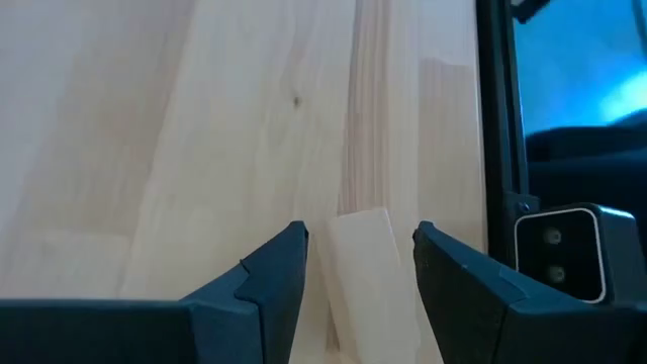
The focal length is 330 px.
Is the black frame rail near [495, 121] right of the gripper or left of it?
right
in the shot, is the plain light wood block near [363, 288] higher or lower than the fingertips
lower
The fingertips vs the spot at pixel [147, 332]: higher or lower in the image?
higher
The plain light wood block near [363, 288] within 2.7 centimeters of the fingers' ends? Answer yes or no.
no
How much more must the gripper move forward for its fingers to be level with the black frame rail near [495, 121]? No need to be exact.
0.12 meters
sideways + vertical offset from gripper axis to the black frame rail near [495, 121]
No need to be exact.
right: 0.10 meters / up: 0.02 meters
